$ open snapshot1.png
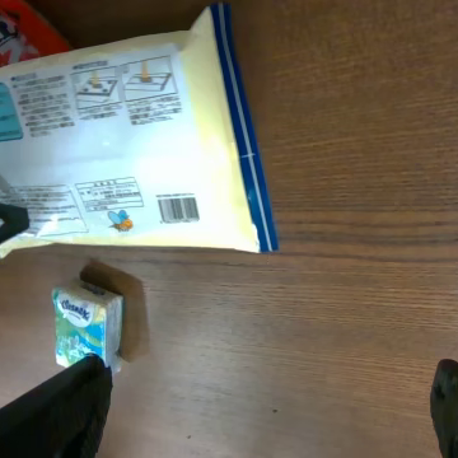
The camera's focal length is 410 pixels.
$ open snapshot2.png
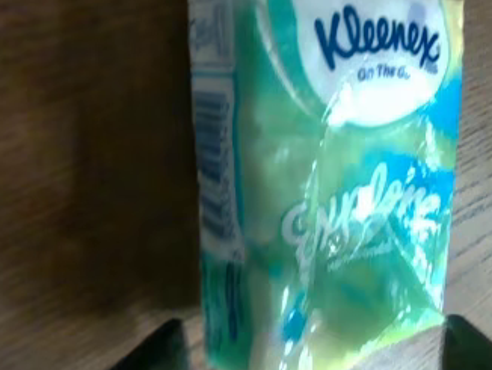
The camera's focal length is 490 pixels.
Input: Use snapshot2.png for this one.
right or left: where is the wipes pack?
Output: Right.
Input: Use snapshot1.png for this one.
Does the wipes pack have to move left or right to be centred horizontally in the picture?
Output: Right.
